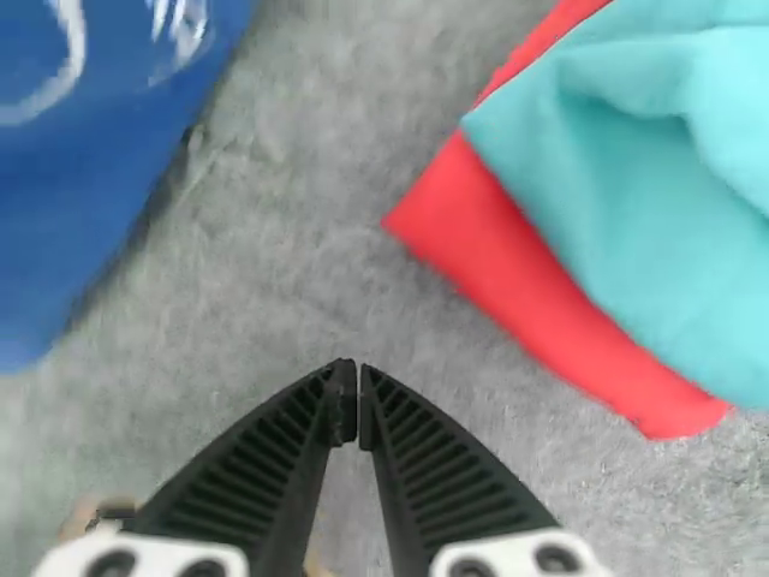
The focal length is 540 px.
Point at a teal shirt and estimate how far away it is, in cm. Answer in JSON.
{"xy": [649, 204], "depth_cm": 18.0}
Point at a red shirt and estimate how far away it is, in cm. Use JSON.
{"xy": [517, 290], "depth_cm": 20.1}
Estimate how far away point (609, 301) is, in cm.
18.8
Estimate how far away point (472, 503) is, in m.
0.09
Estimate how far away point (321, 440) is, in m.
0.12
